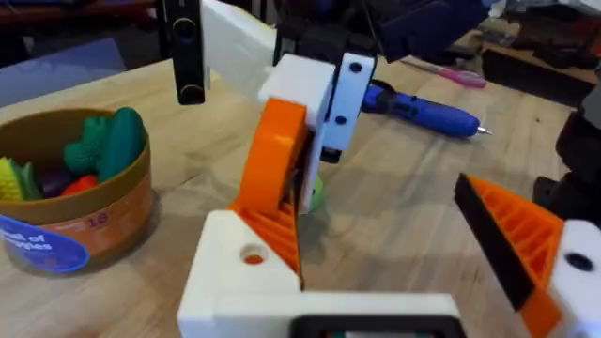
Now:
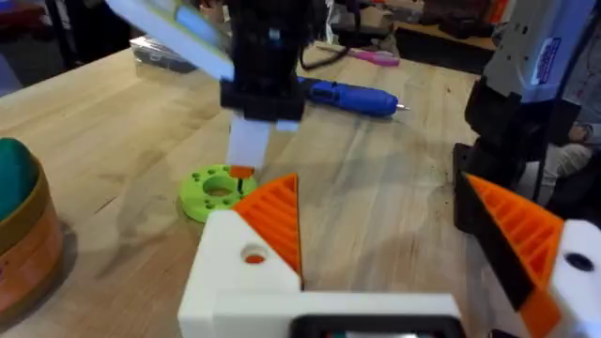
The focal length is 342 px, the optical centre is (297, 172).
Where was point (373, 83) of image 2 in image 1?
[454, 102]
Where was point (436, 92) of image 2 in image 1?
[522, 120]
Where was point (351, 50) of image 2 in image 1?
[434, 67]
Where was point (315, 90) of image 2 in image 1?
[394, 102]
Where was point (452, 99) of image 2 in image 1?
[540, 129]
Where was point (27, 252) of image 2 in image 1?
[128, 206]
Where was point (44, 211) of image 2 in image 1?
[145, 175]
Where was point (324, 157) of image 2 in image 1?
[393, 168]
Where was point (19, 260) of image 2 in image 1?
[121, 212]
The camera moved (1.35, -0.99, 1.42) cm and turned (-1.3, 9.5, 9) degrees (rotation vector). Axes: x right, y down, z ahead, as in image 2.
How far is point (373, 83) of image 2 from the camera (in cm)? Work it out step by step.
Match in image 1: (454, 102)
Lens distortion: small
With the camera's turn undone = (454, 102) rotated by (1.3, -9.5, -9) degrees = (378, 80)
Shift in x = 378 - 373 = 5 px, too small to triangulate
Depth by eye ~ 74.3 cm
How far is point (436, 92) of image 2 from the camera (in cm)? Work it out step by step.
Match in image 1: (522, 120)
Lens distortion: small
With the camera's turn undone = (522, 120) rotated by (1.3, -9.5, -9) degrees = (439, 89)
Shift in x = 439 - 436 = 3 px, too small to triangulate
Depth by eye ~ 73.7 cm
